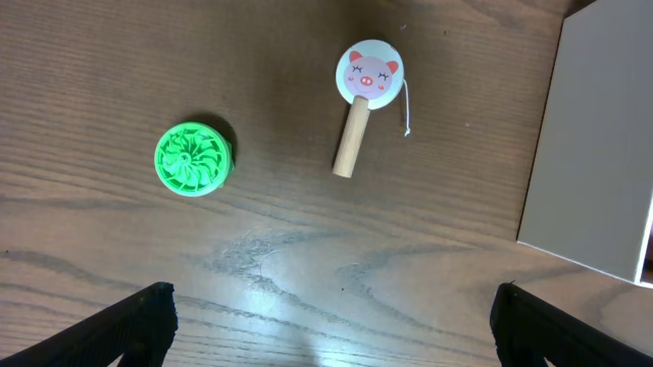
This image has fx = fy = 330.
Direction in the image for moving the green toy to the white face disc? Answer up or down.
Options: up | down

up

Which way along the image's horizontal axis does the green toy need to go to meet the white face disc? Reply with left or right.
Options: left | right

right

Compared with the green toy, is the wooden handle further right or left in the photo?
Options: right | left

right

